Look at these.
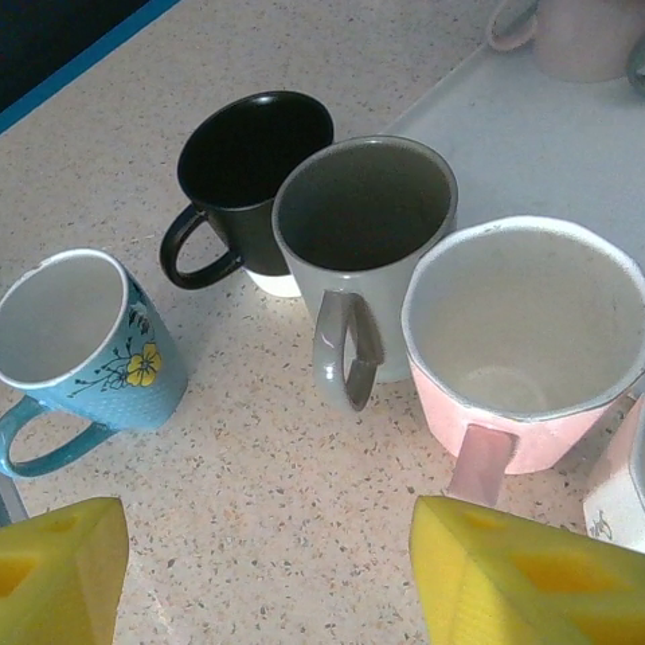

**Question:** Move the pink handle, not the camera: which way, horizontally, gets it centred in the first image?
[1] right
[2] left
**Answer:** [2] left

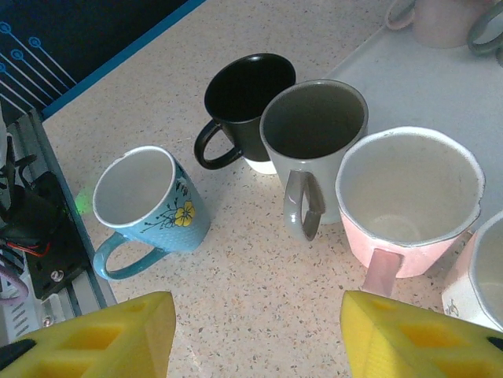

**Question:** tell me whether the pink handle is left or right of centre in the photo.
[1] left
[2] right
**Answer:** [2] right

